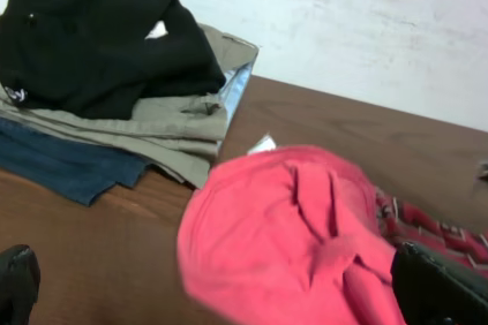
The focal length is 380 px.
Is the red cloth at (287, 255) beyond where the jaws end up after a 8 cm advance along their pointing direction? Yes or no?

Yes.

Measure the sideways offset of the red cloth at (287, 255) from the jaws. Measure in centimeters.

5.3 cm to the right.

